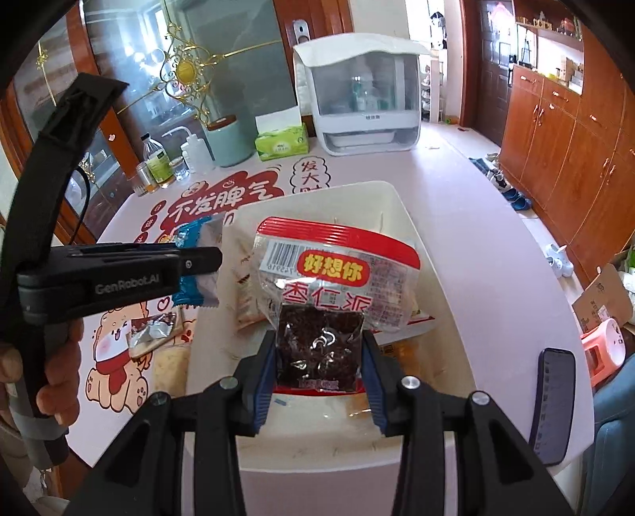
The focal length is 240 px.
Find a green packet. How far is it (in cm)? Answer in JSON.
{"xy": [292, 140], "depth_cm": 54.3}
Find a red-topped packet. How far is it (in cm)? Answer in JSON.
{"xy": [331, 267], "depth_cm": 10.9}
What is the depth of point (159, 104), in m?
0.502
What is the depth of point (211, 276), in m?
0.163
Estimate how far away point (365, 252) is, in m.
0.111
